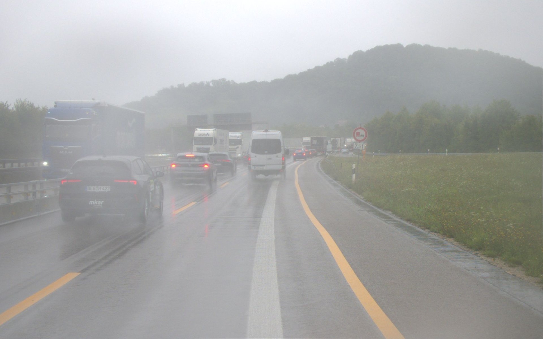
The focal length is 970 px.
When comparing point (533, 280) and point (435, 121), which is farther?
point (435, 121)

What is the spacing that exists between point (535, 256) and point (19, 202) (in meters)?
11.4

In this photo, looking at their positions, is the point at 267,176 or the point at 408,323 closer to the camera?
the point at 408,323

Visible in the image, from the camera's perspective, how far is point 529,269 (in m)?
13.5

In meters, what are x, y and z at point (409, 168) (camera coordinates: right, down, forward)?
(6.91, 0.11, 47.74)

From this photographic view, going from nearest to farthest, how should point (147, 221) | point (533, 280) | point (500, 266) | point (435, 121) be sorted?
point (533, 280)
point (500, 266)
point (147, 221)
point (435, 121)

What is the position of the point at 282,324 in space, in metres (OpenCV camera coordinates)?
(0.11, 1.39, 8.53)

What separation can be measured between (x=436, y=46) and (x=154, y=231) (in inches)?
1229

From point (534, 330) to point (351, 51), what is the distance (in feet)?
131

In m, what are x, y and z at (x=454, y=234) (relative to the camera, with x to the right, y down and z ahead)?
(3.51, 1.29, 18.39)

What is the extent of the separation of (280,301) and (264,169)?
40440mm

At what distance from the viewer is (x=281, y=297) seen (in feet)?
33.1

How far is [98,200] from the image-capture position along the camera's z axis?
61.9 feet

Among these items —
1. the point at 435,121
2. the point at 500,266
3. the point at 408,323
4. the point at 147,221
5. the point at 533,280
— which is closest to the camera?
the point at 408,323

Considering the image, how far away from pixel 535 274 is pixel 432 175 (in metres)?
35.3

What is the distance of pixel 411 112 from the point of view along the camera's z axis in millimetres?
47579

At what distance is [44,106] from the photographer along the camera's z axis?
158ft

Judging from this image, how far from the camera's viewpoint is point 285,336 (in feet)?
26.2

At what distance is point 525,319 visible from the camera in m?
8.91

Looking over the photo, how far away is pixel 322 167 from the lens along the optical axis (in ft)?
159

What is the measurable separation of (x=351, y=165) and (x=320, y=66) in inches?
202

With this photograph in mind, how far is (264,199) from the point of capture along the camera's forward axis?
50.3 metres
